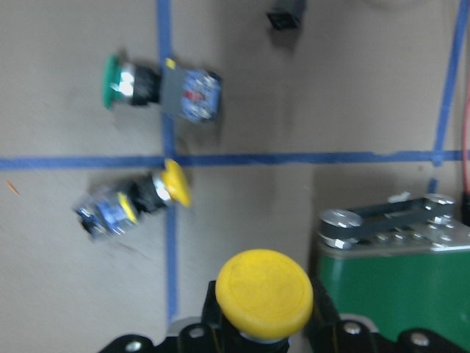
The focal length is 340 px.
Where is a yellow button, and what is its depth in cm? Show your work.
Pixel: (263, 290)
Edge pixels: (216, 294), (313, 294)
Apparent size = 313 - 216 = 97 px
Real size ≈ 3.7 cm
Distance from the camera = focal length × real size / apparent size = 340 × 3.7 / 97 = 13.0 cm
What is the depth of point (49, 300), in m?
0.292
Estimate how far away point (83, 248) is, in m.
0.283
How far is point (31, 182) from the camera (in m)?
0.262
